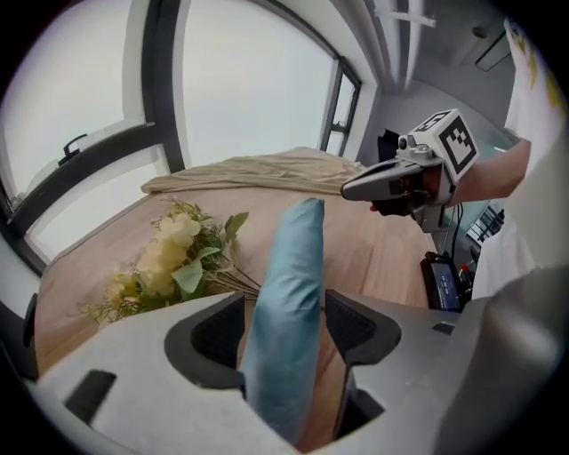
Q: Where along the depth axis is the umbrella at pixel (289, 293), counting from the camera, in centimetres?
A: 10.1 centimetres
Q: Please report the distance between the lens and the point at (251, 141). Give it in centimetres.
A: 87.2 centimetres
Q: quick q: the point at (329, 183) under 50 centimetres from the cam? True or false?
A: true
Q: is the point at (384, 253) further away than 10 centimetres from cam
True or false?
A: true
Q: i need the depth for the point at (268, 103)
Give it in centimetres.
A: 77.6 centimetres
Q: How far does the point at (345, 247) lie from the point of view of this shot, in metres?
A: 0.234 metres
